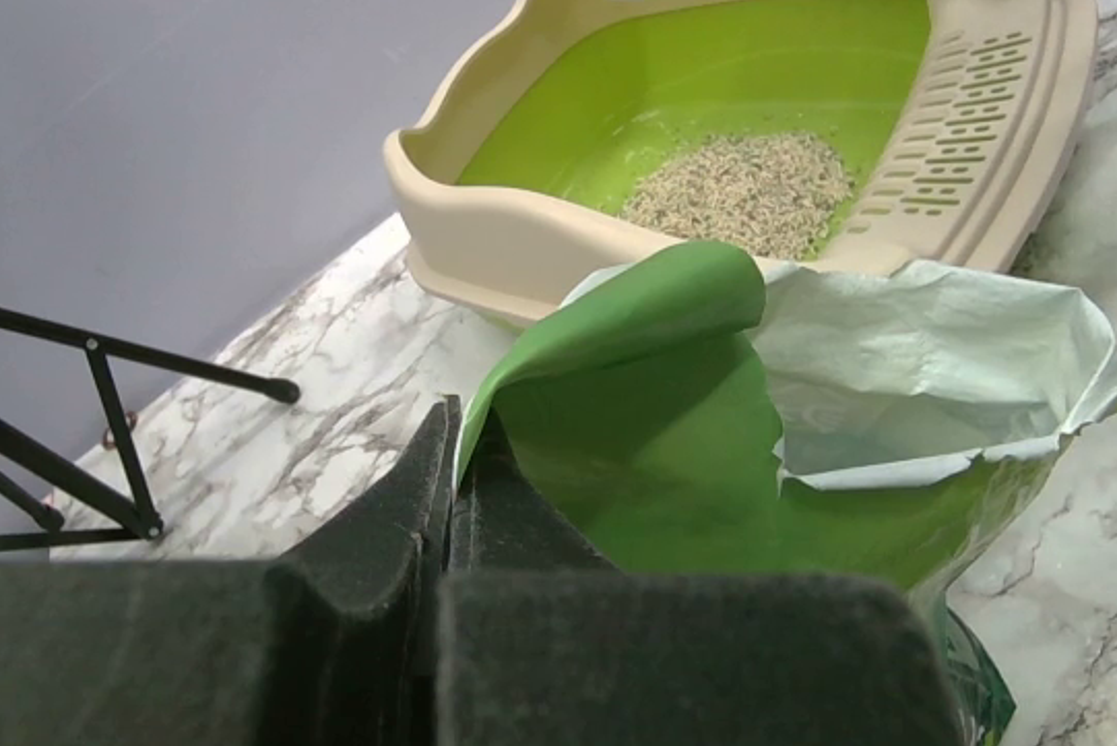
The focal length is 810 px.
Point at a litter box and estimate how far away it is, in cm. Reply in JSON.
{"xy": [938, 65], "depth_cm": 40.1}
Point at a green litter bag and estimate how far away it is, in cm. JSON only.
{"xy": [723, 420], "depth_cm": 14.8}
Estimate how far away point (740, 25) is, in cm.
54.8
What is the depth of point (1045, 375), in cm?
20.4
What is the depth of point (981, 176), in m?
0.336
